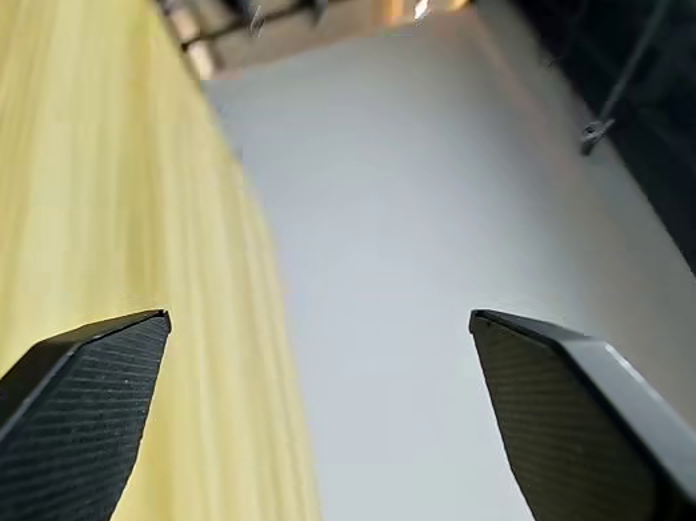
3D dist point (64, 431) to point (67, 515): 0.5 inches
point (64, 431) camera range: 2.2 inches
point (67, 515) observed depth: 2.2 inches
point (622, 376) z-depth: 2.5 inches
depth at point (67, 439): 2.3 inches
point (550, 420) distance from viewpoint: 2.8 inches
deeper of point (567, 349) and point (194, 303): point (194, 303)
